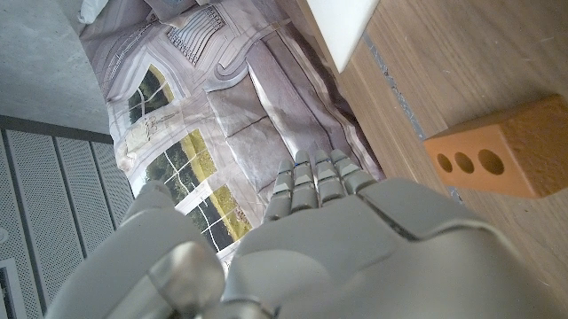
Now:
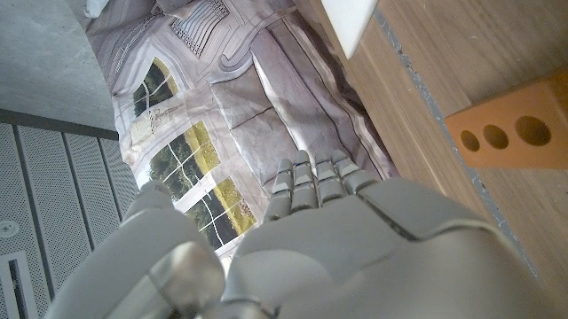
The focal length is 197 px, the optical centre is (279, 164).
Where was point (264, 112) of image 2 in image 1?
[260, 120]
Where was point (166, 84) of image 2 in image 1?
[162, 91]
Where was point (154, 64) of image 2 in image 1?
[150, 71]
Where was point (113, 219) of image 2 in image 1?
[106, 226]
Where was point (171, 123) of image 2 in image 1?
[168, 131]
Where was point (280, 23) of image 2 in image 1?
[275, 35]
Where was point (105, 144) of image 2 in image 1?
[97, 148]
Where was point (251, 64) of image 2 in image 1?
[247, 73]
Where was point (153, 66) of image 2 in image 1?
[148, 73]
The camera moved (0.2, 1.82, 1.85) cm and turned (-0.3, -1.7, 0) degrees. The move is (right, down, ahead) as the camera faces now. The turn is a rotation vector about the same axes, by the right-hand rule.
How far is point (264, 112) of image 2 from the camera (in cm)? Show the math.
In image 1: (260, 120)
Lens distortion: small
Corrected for the turn = (260, 120) rotated by (0.3, 1.7, 0) degrees = (266, 119)
Parallax in y = 119 - 112 = 7 px, too small to triangulate
Depth ~ 60.4 cm
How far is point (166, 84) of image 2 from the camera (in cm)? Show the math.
In image 1: (162, 91)
Lens distortion: small, but non-square pixels can throw off triangulation
Depth ~ 74.7 cm
